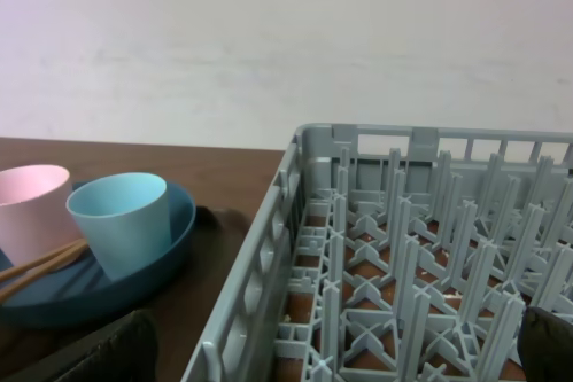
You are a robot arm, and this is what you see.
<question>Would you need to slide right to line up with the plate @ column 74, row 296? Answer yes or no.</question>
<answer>No.</answer>
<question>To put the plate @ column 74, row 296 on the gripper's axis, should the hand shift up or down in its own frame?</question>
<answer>Down.</answer>
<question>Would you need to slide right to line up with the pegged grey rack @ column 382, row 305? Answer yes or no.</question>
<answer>Yes.</answer>
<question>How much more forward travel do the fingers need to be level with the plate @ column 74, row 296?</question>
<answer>~14.4 cm.</answer>
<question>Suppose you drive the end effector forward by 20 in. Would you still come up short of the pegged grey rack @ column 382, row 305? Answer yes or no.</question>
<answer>No.</answer>
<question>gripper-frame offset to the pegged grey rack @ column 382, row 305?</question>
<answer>4.3 cm to the right; 13.2 cm down; 17.4 cm forward.</answer>
